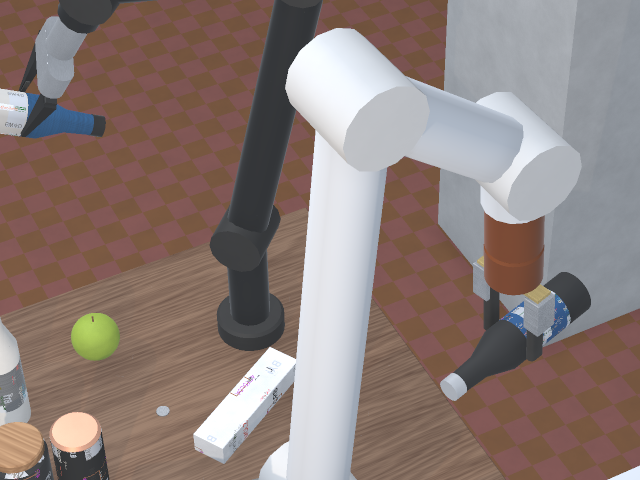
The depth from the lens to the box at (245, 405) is 7.7ft.
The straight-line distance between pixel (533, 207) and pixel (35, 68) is 2.5ft.
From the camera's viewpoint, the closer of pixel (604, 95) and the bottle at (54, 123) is the bottle at (54, 123).
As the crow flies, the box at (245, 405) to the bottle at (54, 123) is 1.5ft.
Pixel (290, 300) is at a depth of 8.3ft.
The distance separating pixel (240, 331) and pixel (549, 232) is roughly 3.3ft.
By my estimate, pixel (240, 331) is 8.0ft from the camera.
